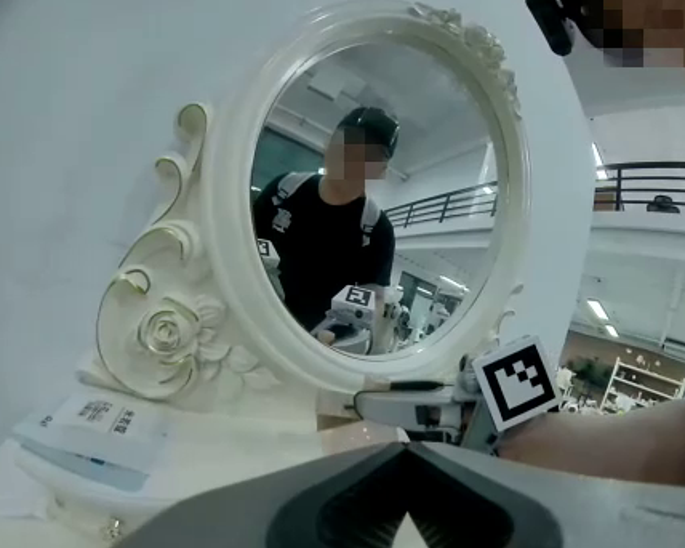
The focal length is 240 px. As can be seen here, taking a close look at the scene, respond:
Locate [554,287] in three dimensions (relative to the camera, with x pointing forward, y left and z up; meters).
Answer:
(0.546, -0.621, -0.015)

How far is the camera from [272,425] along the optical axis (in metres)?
0.27

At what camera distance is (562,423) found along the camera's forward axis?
0.433 feet

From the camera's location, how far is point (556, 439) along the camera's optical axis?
0.414ft

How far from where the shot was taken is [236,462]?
0.632 ft

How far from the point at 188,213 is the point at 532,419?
385 millimetres

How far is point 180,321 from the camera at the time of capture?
0.758ft

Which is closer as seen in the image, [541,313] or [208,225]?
[208,225]

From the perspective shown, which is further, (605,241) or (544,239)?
(605,241)

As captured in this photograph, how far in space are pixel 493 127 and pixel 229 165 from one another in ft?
1.62

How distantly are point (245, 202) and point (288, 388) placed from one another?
219 mm

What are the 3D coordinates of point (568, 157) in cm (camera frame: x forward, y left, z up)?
(54.9, -68.7, 42.1)

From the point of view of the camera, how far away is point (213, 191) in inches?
9.52

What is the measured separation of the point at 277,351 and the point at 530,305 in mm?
572

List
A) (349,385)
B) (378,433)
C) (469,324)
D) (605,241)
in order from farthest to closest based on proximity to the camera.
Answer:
(605,241), (469,324), (349,385), (378,433)

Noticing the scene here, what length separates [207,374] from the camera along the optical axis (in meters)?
0.25

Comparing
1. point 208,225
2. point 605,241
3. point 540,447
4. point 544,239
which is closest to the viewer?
point 540,447

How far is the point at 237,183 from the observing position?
0.25 metres

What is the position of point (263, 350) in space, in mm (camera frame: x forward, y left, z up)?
(267, 92, -83)

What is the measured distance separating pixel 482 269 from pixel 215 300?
46.1cm

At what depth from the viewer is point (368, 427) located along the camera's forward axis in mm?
217

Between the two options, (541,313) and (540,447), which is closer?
(540,447)

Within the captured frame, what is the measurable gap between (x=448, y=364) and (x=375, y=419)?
0.738 feet
